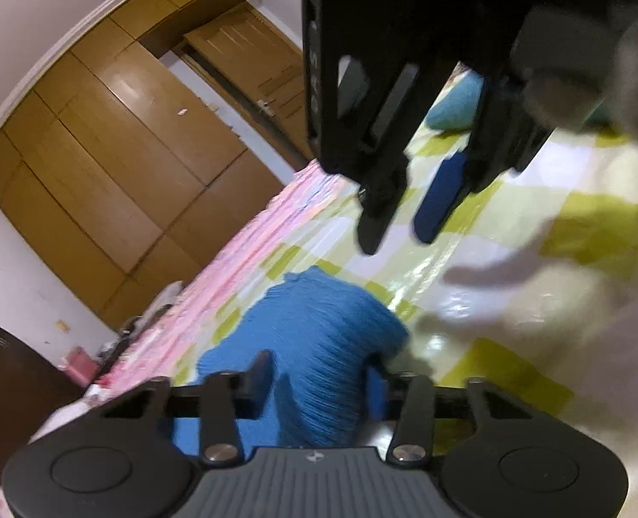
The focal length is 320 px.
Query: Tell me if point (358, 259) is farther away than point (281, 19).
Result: No
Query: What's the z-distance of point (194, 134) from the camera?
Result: 201.5 centimetres
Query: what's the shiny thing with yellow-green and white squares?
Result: It's a checked plastic sheet spread over the surface.
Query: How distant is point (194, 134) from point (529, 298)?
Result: 230.4 centimetres
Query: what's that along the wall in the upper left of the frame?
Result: It's a set of brown panelled cupboard doors.
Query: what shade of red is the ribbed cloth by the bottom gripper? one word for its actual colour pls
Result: Blue
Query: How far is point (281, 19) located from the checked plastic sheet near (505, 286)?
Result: 335.7 centimetres
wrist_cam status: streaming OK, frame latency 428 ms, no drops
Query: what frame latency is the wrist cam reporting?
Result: The wrist cam is reporting a frame latency of 428 ms.
